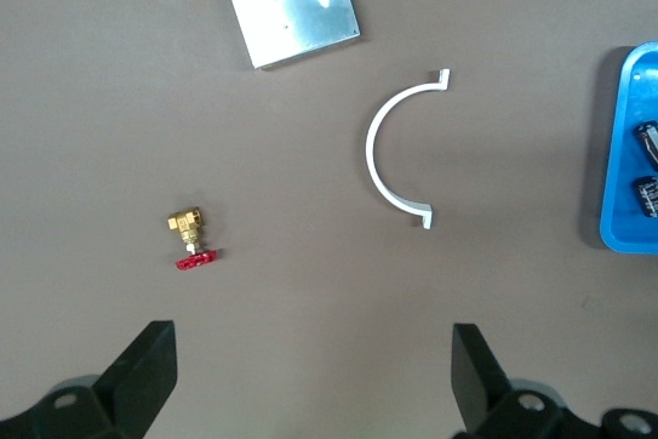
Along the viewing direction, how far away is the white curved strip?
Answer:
around 59.6 cm
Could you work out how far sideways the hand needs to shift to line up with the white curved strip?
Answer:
10.8 cm to the right
